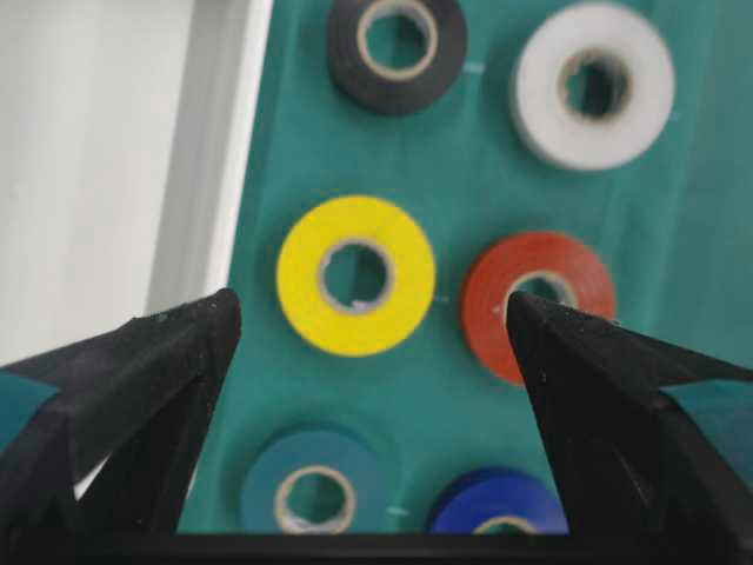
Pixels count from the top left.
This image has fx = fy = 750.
**narrower than 200 mm, the yellow tape?
[1] Yes [2] No**
1

